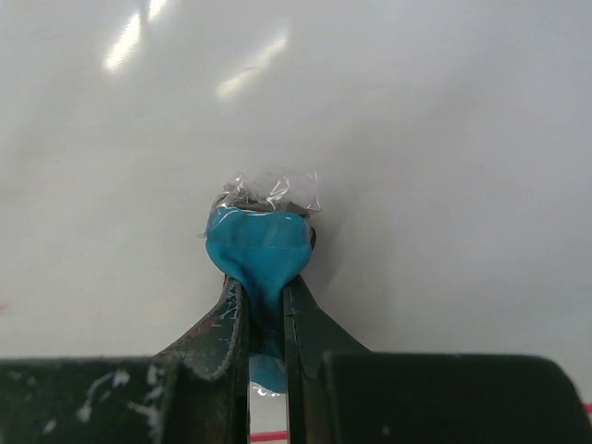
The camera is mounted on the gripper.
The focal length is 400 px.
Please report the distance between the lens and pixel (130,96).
133 millimeters
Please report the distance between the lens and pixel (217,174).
142 millimeters
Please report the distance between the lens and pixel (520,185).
132 millimeters
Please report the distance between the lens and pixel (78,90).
134 millimeters
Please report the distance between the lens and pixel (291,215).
118 millimeters
